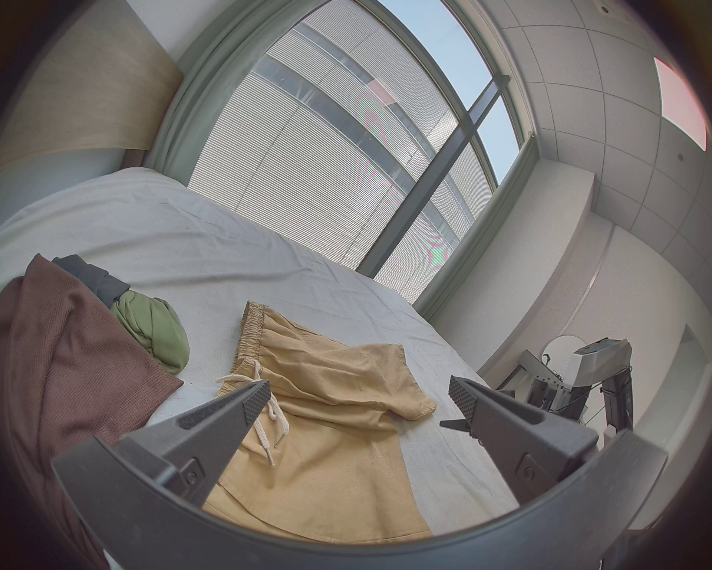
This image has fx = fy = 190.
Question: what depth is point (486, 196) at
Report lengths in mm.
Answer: About 1774 mm.

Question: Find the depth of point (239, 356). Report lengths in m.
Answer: About 0.242 m.

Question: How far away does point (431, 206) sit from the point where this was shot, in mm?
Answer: About 1505 mm.

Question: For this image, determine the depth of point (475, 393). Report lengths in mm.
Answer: About 70 mm.

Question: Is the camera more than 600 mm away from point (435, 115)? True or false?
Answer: True.

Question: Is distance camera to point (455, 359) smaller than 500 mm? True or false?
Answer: False.

